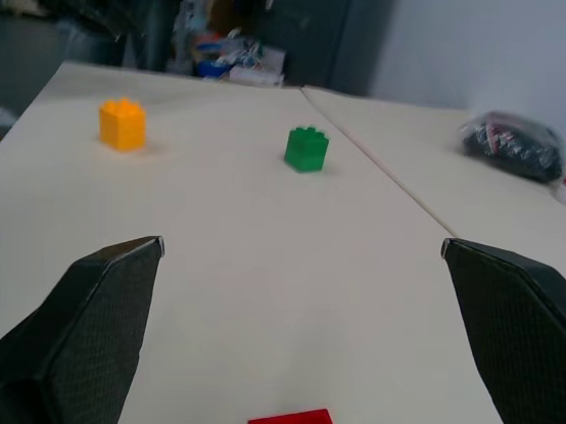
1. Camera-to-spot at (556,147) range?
about 561 mm
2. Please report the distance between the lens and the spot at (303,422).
about 140 mm
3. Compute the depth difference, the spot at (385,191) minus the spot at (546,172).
about -136 mm
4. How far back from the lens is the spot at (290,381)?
about 197 mm
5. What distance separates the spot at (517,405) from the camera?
about 70 mm
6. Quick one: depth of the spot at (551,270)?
about 72 mm
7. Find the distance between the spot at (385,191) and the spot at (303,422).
about 316 mm
